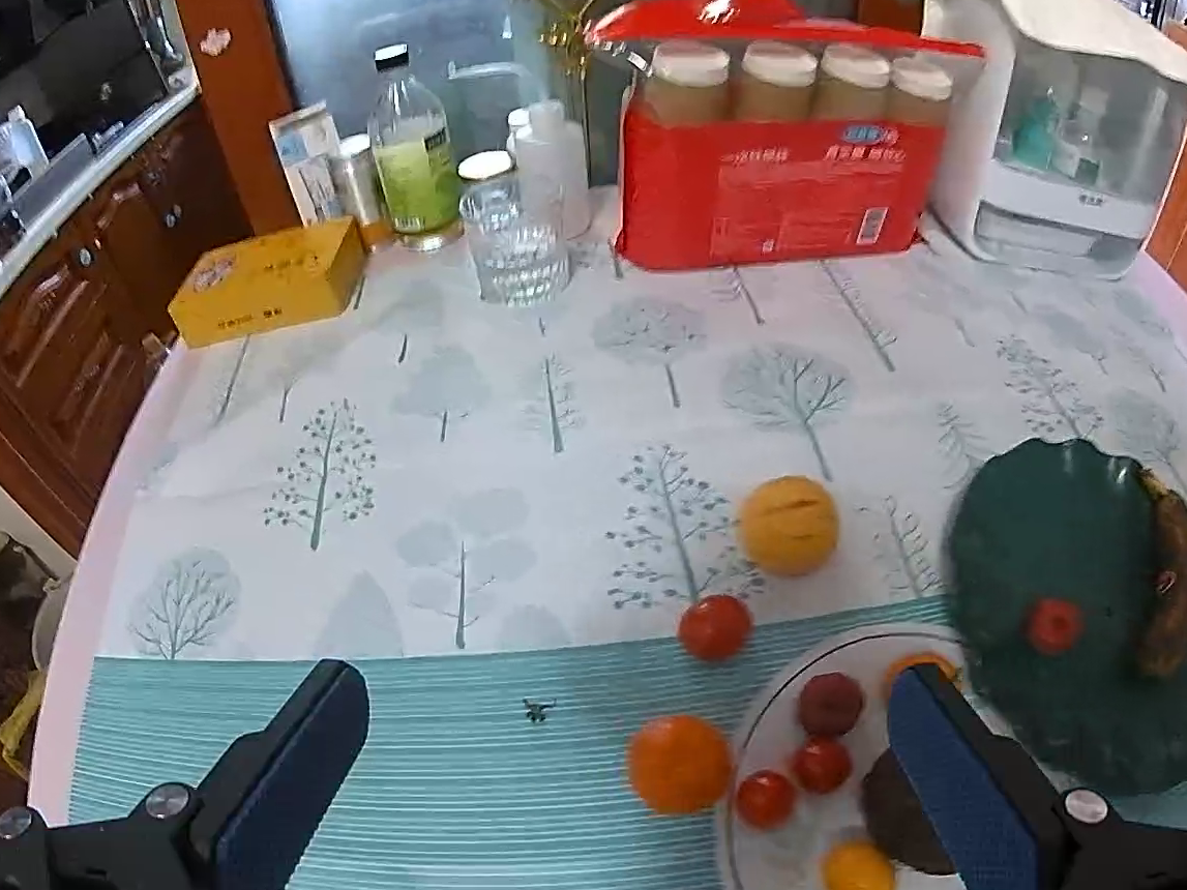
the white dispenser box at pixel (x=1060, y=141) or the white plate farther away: white dispenser box
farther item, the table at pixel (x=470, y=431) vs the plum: table
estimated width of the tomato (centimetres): 3.7
